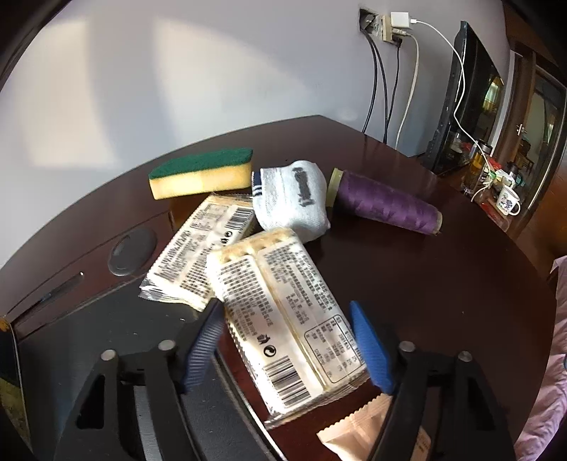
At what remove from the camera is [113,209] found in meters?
0.22

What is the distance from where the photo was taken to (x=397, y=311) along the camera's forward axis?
13.3 centimetres

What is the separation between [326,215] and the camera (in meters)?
0.16

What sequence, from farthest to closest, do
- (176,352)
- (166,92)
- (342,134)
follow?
(342,134), (166,92), (176,352)

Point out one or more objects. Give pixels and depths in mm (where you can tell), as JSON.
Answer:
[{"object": "purple thread spool", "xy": [386, 202]}, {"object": "rolled sock", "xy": [291, 199], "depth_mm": 154}, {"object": "sponge", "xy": [202, 174], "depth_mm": 186}]

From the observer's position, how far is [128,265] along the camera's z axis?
0.533 feet

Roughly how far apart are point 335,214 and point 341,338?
0.13 m

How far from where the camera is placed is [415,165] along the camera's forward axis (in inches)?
11.01

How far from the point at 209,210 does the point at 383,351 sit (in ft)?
0.55

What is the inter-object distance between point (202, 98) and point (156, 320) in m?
0.35

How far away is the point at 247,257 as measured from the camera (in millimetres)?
122

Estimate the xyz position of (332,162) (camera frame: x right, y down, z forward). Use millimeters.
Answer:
(63, -108, 270)

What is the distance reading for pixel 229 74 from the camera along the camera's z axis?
282 mm

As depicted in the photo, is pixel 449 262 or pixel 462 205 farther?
pixel 462 205

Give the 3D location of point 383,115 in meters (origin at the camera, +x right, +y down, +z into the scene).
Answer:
(0.295, -0.385, 0.522)

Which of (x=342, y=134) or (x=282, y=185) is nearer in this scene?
(x=282, y=185)

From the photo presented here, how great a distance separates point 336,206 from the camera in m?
0.19

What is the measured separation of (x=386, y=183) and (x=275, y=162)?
0.14 m
